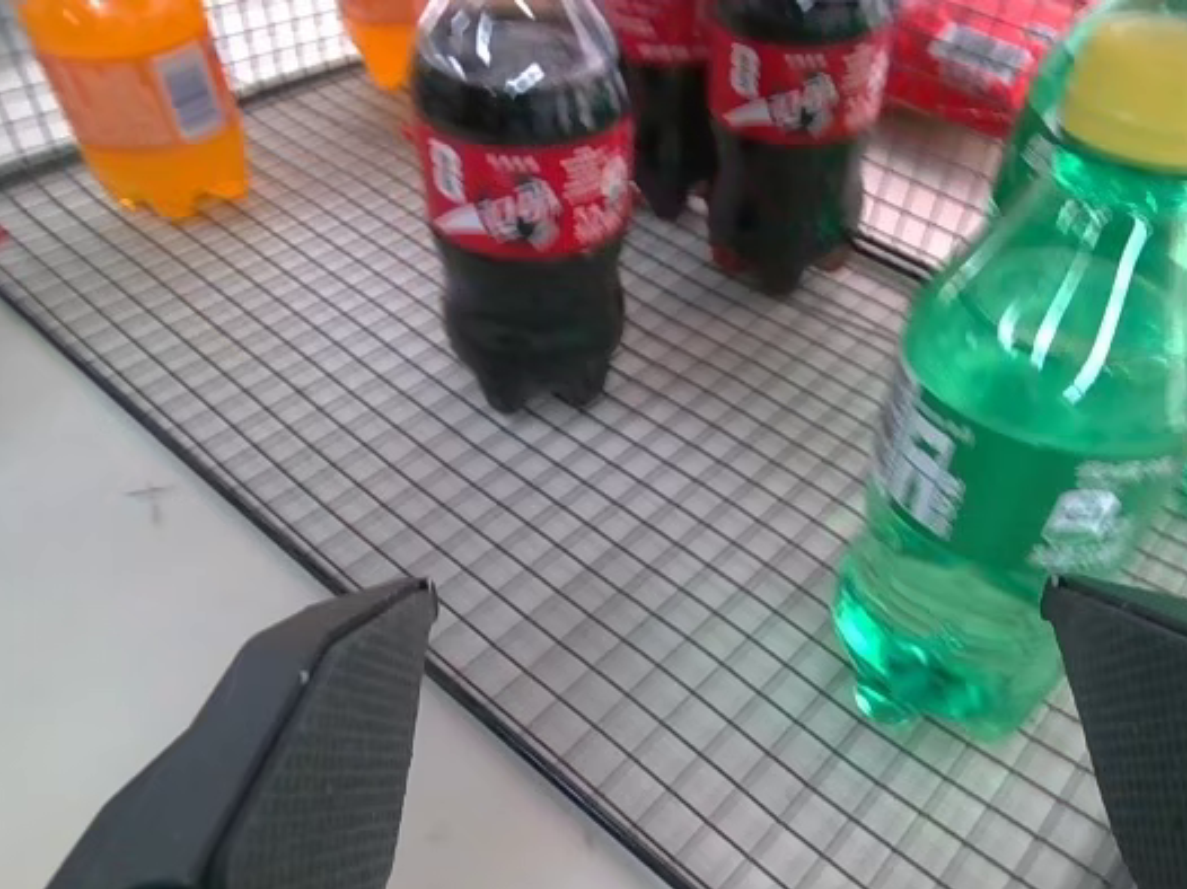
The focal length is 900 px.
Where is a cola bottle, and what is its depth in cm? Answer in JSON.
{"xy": [795, 66], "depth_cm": 28.2}
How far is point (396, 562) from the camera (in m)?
0.262
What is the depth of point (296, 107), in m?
0.439
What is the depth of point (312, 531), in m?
0.268
